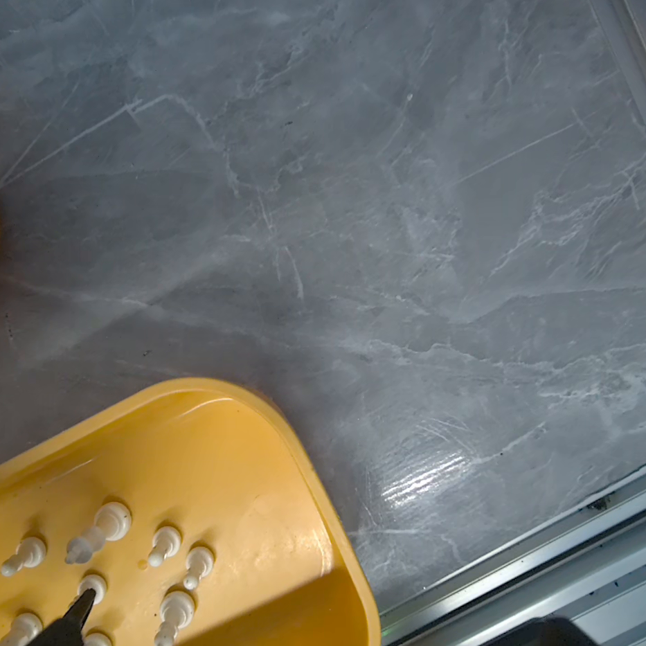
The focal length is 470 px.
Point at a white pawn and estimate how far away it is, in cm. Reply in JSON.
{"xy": [109, 525], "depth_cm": 25.3}
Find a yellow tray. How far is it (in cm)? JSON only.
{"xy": [192, 451], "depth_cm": 26.0}
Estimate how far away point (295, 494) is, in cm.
26.0
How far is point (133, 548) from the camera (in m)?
0.27
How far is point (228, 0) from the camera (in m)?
0.23
